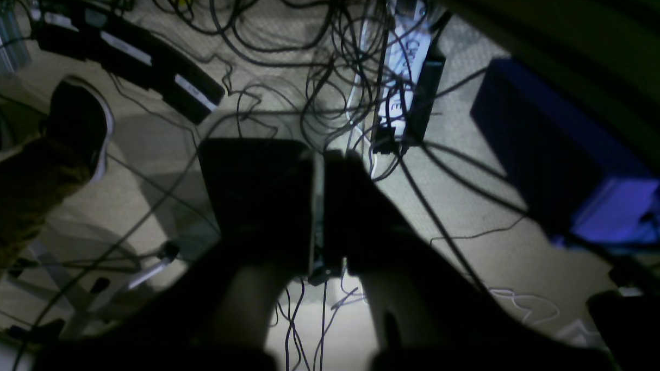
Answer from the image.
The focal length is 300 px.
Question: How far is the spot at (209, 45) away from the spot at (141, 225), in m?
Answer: That's roughly 0.582 m.

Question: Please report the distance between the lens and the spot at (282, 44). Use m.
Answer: Depth: 0.518 m.

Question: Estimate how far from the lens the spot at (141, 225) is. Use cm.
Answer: It's 84.3 cm away.

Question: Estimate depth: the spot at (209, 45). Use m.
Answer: Depth: 0.526 m.

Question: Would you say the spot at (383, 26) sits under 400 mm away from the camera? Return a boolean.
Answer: False

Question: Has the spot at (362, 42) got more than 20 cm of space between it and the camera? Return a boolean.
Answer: True

